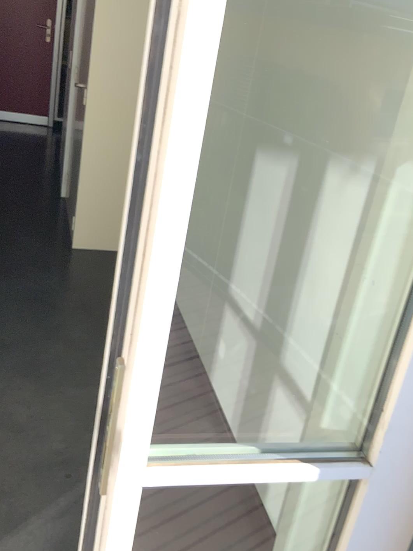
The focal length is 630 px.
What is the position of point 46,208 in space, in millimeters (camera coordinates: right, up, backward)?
(-1204, 505, -4706)

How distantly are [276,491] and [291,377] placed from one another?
0.39m

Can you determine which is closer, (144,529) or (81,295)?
(144,529)

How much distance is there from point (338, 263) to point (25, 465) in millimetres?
1299

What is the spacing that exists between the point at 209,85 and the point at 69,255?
11.0 ft

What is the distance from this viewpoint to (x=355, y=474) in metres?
1.02

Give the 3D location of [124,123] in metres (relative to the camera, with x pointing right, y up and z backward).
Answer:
(-0.48, 0.89, -3.65)

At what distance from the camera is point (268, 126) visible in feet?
7.59

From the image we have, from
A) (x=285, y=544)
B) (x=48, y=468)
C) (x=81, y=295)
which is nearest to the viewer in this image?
(x=285, y=544)

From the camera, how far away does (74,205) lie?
4.08 m

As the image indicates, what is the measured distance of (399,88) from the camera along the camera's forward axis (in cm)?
146

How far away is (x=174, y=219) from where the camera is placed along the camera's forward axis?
75 centimetres

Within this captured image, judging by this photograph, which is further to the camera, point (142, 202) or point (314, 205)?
point (314, 205)

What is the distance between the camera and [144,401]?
85cm

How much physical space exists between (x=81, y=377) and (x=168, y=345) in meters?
0.42

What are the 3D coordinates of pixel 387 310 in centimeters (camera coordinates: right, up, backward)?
(41, -8, -141)

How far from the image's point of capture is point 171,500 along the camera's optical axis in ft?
6.11

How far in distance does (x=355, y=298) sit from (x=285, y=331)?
523 mm

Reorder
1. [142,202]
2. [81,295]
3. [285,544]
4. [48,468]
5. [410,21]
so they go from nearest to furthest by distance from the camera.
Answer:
[142,202], [410,21], [285,544], [48,468], [81,295]

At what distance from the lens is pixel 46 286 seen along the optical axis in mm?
3483

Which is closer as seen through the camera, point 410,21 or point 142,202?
point 142,202

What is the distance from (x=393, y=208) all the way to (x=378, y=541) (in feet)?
2.30

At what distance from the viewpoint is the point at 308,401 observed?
179cm
